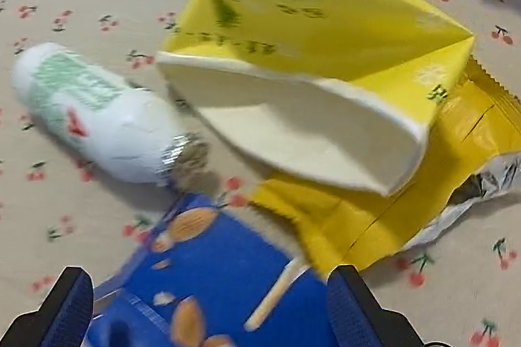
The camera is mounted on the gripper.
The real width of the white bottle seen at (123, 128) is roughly 0.035 m.
